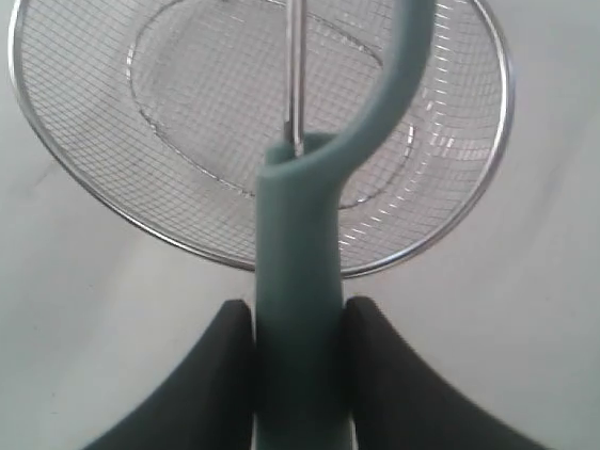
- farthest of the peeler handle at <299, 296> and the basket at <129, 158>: basket
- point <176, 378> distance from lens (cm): 9
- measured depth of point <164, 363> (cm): 35
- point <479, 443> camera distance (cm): 6
